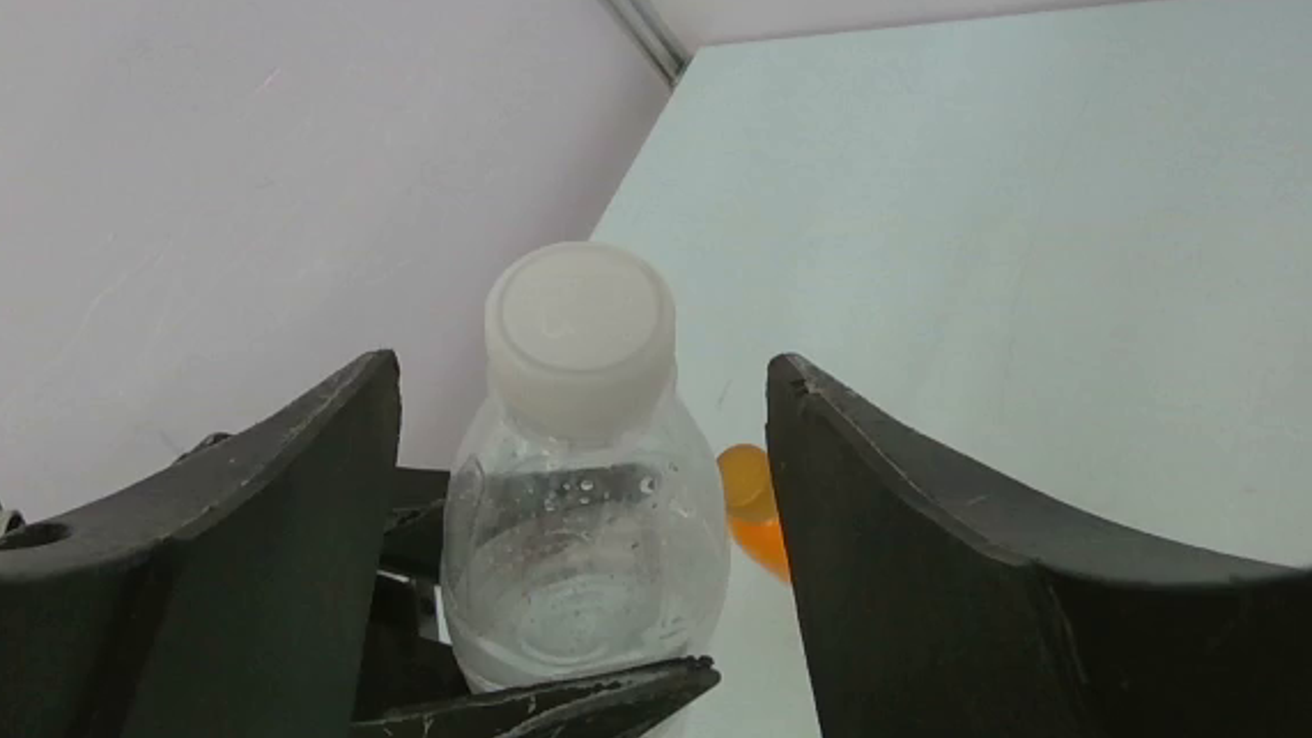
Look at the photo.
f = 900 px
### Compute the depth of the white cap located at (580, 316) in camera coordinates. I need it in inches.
6.2 inches

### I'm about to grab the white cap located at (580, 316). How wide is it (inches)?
1.3 inches

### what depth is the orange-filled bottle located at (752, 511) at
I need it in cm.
49.4 centimeters

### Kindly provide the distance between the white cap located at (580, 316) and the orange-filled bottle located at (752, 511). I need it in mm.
371 millimeters

